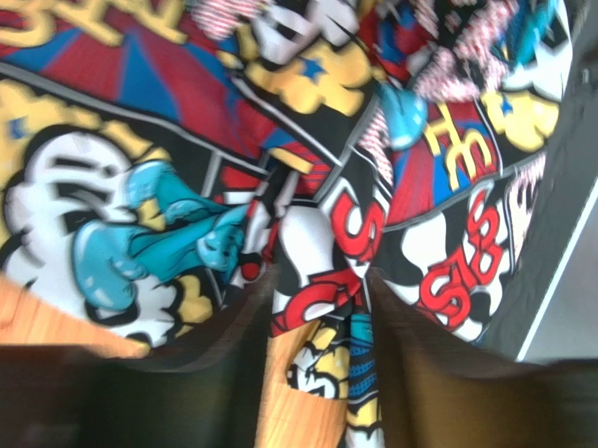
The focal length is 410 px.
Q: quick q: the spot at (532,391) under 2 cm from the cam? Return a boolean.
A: false
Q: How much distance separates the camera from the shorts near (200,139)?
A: approx. 24 cm
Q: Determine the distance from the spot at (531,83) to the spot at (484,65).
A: approx. 7 cm
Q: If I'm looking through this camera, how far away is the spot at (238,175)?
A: approx. 25 cm
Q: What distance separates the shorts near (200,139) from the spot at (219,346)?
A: approx. 18 cm
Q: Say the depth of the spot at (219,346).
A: approx. 8 cm
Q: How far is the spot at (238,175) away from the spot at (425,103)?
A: approx. 13 cm
